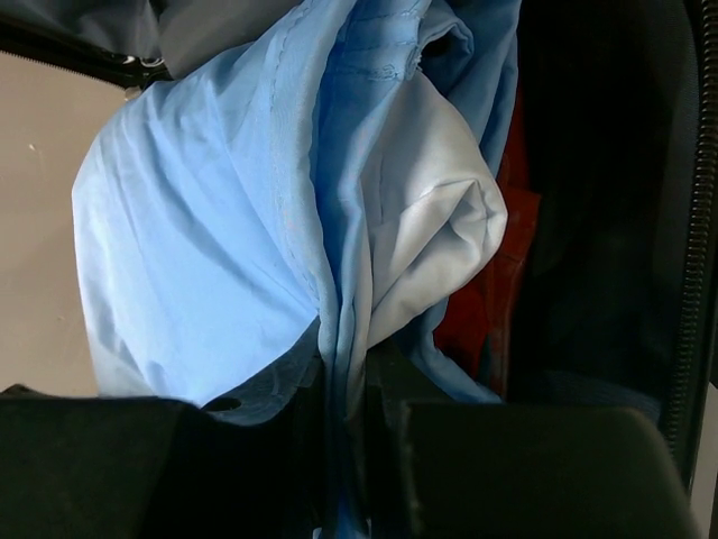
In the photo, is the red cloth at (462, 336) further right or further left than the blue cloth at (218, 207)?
right
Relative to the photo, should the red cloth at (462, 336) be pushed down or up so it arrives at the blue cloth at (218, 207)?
up
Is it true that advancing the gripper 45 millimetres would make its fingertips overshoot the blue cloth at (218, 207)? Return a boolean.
false
